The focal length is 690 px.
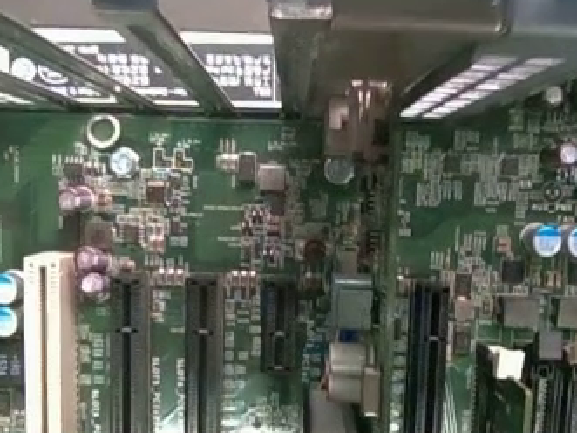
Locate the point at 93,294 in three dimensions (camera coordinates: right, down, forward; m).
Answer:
(-0.051, 0.021, 0.181)

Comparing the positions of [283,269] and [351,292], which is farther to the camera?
[283,269]

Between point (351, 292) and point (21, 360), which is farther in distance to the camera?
point (21, 360)

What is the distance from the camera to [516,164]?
0.614 ft

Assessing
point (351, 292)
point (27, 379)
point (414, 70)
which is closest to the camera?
point (414, 70)

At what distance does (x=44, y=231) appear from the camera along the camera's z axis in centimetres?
18.9

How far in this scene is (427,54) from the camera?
3.79 inches

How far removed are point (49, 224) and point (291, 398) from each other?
8.2 centimetres

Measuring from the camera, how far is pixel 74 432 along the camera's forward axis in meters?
0.187

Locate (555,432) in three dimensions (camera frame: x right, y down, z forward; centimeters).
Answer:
(7.5, 6.0, 18.7)

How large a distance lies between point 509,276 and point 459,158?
3.6 centimetres

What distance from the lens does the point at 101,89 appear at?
0.520ft

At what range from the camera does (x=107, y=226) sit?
0.188m

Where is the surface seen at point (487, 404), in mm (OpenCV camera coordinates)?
(55, 51, 184)

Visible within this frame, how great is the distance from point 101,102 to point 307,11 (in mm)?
109

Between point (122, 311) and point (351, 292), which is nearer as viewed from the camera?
point (351, 292)

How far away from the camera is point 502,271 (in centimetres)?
18.8

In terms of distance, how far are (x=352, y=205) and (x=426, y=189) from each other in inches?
0.80

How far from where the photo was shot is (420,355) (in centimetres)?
18.5

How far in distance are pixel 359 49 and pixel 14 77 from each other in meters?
0.079

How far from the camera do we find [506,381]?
0.560 feet

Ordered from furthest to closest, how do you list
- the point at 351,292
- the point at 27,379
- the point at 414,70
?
the point at 27,379 → the point at 351,292 → the point at 414,70

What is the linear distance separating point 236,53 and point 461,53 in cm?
10.5
